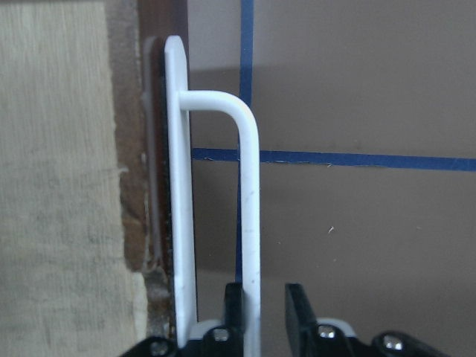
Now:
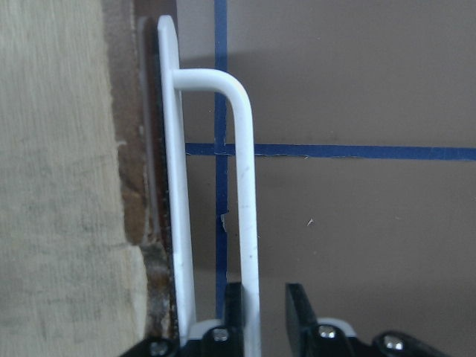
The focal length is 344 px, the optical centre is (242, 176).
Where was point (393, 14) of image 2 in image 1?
[420, 24]
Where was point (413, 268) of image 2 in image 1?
[433, 277]
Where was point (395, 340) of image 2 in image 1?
on the gripper
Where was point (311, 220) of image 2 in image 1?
[332, 228]
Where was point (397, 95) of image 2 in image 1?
[422, 106]
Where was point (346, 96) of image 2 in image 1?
[370, 105]
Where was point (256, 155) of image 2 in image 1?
[279, 162]
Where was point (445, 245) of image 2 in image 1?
[465, 255]
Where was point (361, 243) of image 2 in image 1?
[382, 252]
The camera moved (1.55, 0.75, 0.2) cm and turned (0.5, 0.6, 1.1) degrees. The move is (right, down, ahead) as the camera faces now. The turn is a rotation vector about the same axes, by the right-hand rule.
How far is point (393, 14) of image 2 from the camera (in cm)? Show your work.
Same point in image 1: (420, 24)
Lens distortion: small
Without the rotation = (420, 24) rotated by (-0.5, -0.6, -1.1) degrees = (412, 25)
Parallax in x = 412 − 393 = 19 px
Pixels from centre = 412 − 242 = 170 px
Depth = (focal length × move right − pixels from centre × move ahead) ÷ parallax = (344 × 1.55 − 170 × 0.2) ÷ 19 = (533.2 − 34) ÷ 19 = 499.2 ÷ 19 = 26.3 cm
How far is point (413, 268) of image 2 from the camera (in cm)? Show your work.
Same point in image 1: (433, 277)
Lens distortion: small
Without the rotation = (433, 277) rotated by (-0.5, -0.6, -1.1) degrees = (431, 276)
Parallax in x = 431 − 413 = 18 px
Pixels from centre = 431 − 242 = 189 px
Depth = (focal length × move right − pixels from centre × move ahead) ÷ parallax = (344 × 1.55 − 189 × 0.2) ÷ 18 = (533.2 − 37.8) ÷ 18 = 495.4 ÷ 18 = 27.5 cm
